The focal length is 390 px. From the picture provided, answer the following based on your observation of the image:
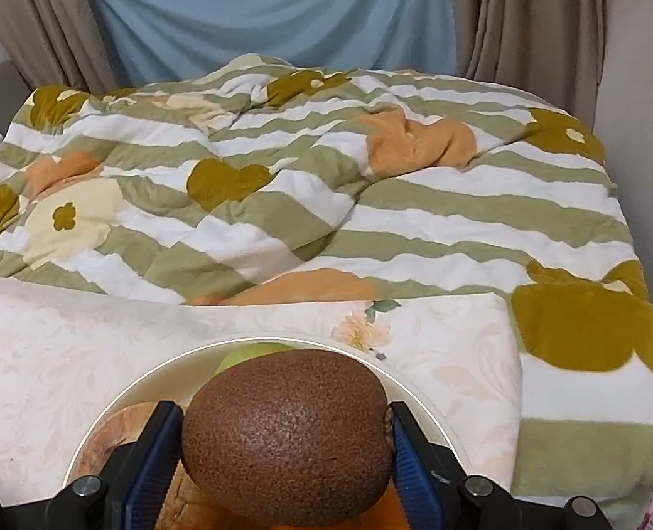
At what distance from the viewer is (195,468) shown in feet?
0.300

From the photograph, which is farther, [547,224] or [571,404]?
[547,224]

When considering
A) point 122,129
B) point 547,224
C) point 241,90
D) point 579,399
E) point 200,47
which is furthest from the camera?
point 200,47

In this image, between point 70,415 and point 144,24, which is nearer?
point 70,415

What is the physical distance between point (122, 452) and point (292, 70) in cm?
115.1

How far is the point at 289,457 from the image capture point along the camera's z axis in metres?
0.083

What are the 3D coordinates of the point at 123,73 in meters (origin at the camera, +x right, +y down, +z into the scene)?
(-0.828, -0.856, 1.344)

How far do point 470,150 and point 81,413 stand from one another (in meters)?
0.700

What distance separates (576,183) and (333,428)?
26.86 inches

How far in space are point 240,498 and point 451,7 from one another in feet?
4.531

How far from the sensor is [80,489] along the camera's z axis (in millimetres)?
60

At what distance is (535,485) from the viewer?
270 mm

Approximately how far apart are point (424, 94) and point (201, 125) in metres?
0.543

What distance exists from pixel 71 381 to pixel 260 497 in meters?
0.212

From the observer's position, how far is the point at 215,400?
99 mm

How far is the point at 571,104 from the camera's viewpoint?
96.2 centimetres

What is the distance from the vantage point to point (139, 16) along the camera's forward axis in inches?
45.74

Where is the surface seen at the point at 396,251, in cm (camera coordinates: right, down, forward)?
(9.5, -1.9, 52.1)

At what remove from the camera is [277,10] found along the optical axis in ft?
3.709

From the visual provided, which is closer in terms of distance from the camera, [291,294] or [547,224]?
[291,294]

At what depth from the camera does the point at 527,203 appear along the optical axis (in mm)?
554

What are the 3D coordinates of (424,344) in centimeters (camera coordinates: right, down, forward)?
(5.6, 4.3, 21.1)

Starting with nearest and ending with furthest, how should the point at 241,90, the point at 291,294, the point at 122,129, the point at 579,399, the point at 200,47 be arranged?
the point at 579,399 < the point at 291,294 < the point at 122,129 < the point at 241,90 < the point at 200,47
